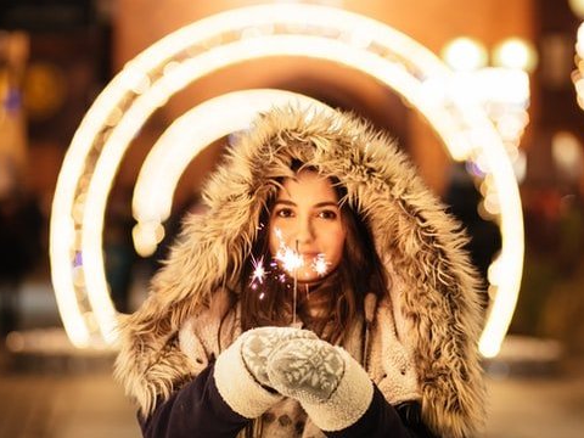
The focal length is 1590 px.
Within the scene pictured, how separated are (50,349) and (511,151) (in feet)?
36.9

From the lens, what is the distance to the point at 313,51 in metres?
8.53

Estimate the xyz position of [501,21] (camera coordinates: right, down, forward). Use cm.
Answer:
(287, -271, 2171)

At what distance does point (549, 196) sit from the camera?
23.0m

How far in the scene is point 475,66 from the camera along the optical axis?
21383 mm

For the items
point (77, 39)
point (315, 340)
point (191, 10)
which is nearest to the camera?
point (315, 340)

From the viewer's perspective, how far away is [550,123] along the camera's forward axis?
46926 mm

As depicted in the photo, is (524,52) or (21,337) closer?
(21,337)

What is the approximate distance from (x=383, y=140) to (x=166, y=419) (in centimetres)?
91

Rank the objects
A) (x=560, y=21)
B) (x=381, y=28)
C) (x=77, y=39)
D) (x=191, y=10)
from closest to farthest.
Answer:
(x=381, y=28), (x=191, y=10), (x=77, y=39), (x=560, y=21)

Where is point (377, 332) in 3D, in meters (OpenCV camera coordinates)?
(0.22, 0.29, 3.98)

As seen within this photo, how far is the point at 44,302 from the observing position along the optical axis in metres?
25.3

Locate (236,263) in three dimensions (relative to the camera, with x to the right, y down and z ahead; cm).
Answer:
(-14, 11, 401)

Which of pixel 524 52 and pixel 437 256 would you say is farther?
pixel 524 52

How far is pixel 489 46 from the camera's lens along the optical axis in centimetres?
2190

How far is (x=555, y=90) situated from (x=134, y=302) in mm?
26579

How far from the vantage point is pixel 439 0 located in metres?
21.2

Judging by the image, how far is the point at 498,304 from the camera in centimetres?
654

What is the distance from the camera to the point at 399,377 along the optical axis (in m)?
3.89

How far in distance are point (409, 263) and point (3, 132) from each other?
116ft

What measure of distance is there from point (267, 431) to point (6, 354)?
1316 centimetres

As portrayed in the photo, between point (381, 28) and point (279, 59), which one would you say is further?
point (279, 59)

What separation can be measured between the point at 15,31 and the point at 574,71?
1615 cm
